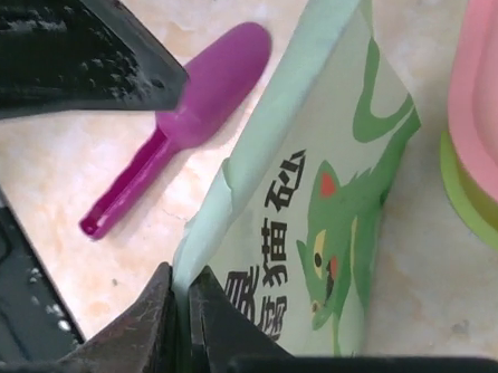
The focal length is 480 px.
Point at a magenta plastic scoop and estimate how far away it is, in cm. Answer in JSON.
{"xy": [224, 70], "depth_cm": 39.1}
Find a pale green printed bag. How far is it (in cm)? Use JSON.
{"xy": [284, 225], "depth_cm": 18.4}
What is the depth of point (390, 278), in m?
0.348
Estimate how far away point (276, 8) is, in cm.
40.1
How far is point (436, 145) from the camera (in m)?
0.343
